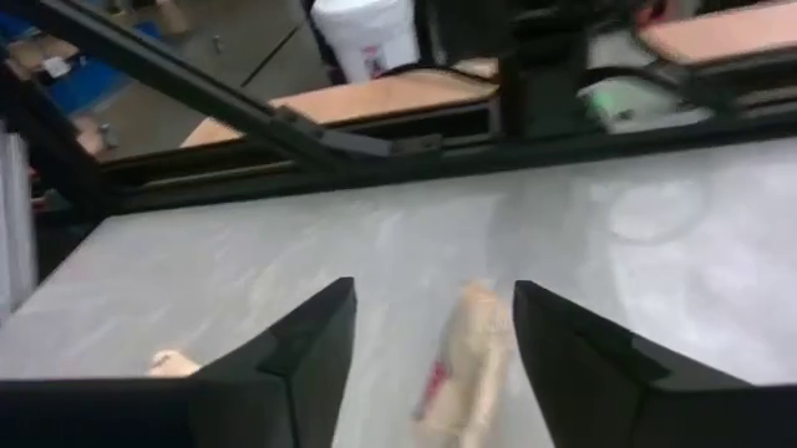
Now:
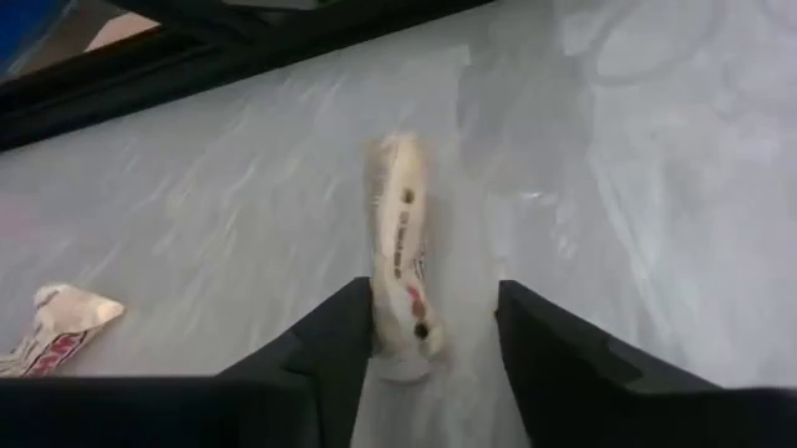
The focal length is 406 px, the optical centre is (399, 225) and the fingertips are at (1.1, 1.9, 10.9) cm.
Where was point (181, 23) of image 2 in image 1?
[265, 139]
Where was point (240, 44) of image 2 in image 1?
[322, 169]
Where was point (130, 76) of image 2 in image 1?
[225, 175]
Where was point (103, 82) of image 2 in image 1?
[202, 175]
